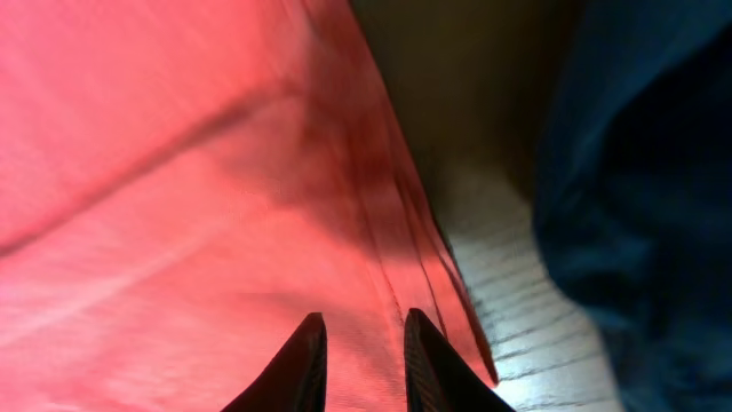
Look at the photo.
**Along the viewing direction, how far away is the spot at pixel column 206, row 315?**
approximately 14.8 centimetres

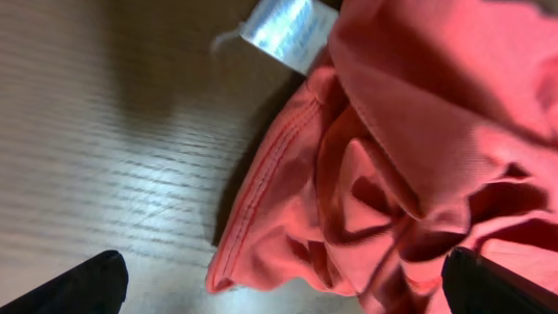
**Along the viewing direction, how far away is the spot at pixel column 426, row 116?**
approximately 13.2 centimetres

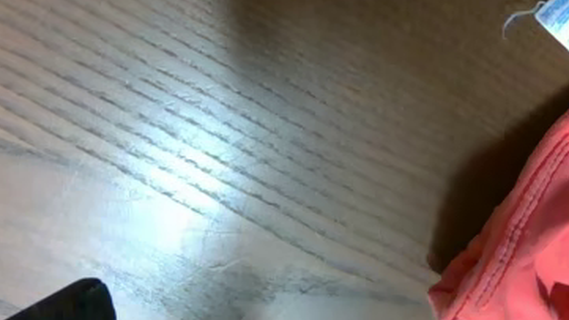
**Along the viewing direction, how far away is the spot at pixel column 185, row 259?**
approximately 21.2 centimetres

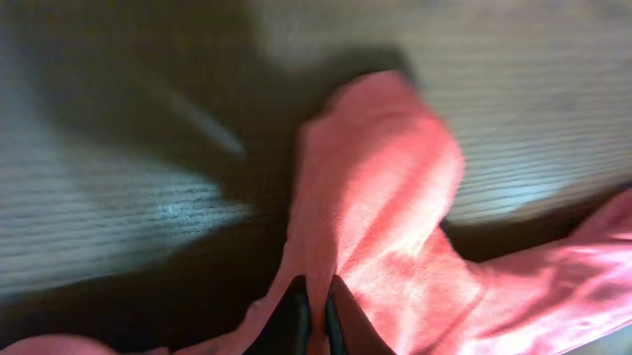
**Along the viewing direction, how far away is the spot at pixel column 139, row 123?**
approximately 9.1 centimetres

